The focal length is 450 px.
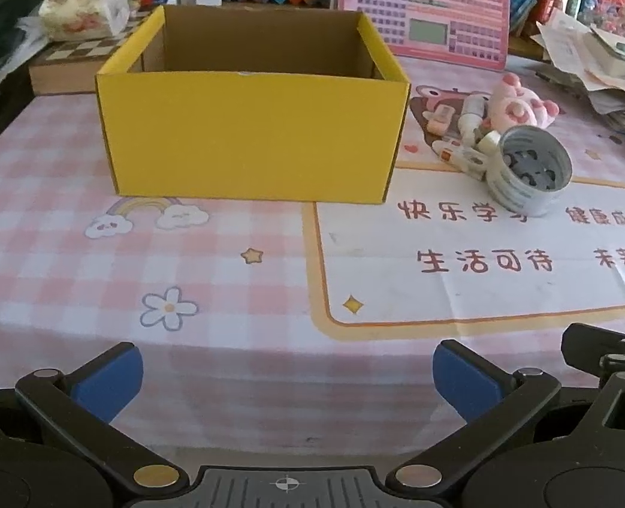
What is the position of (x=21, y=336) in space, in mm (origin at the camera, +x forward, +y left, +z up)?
(267, 207, -62)

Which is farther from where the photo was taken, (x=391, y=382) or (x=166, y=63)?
(x=166, y=63)

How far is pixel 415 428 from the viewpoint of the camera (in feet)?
1.070

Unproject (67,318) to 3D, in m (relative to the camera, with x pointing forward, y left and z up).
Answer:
(0.274, 0.169, -0.046)

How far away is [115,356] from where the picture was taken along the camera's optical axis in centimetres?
11.8

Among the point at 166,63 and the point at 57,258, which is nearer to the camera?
the point at 57,258

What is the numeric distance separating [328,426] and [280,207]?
0.600 ft

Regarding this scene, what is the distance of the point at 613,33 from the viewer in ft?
2.269

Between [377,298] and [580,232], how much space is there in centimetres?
25.1

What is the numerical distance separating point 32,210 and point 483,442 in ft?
1.313

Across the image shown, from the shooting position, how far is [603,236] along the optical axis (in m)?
0.403

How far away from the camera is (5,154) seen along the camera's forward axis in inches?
15.85

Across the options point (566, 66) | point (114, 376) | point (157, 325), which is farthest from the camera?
point (566, 66)

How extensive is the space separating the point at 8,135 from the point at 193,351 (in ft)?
1.245

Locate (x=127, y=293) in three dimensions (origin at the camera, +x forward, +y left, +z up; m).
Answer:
(0.297, 0.130, -0.029)

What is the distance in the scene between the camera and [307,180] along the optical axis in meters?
0.370

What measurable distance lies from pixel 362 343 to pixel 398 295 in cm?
5.2

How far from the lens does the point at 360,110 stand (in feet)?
1.064

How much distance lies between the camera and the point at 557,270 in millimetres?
358

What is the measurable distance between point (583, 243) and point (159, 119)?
407mm

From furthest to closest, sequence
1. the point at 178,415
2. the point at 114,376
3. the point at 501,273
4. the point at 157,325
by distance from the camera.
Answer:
the point at 501,273 → the point at 178,415 → the point at 157,325 → the point at 114,376

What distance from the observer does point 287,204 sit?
1.257ft

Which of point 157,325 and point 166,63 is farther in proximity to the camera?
point 166,63
